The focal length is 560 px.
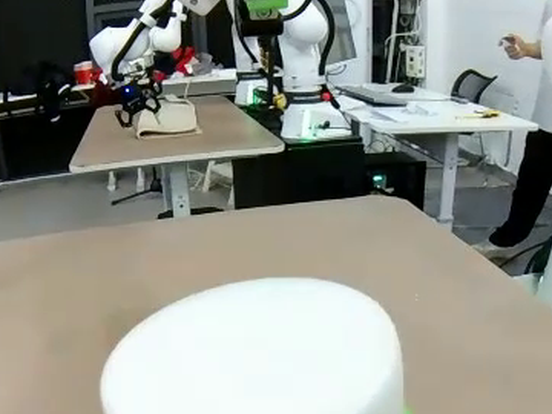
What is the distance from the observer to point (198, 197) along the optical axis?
3.477 metres

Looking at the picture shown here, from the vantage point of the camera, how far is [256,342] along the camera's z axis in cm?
11.5

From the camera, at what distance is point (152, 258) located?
0.559 metres

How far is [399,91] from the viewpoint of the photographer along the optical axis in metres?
2.468

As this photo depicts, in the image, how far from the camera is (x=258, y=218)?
649 millimetres

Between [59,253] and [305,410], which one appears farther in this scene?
[59,253]

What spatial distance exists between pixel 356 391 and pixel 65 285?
0.463 m

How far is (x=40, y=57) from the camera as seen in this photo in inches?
150.53

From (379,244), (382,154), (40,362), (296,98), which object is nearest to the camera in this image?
(40,362)

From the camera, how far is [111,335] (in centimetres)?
41.9

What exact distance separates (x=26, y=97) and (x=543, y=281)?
356.3 centimetres

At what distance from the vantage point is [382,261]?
0.525 m

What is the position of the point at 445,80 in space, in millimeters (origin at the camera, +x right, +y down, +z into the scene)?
(1394, -1070, 4397)

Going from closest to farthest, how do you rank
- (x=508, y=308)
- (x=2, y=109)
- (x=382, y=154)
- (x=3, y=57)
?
(x=508, y=308) < (x=382, y=154) < (x=2, y=109) < (x=3, y=57)

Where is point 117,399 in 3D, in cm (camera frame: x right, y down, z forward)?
(-3.1, 3.7, 10.1)

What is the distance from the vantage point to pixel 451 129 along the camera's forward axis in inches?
64.97

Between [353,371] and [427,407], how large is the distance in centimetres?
24.9

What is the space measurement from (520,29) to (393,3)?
1.452 meters

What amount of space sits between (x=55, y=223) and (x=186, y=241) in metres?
2.856

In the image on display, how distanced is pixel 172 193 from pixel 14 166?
2892mm

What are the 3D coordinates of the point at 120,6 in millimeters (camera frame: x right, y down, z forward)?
(-1145, -1492, 3826)

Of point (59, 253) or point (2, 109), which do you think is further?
point (2, 109)

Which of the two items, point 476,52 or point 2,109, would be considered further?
point 476,52
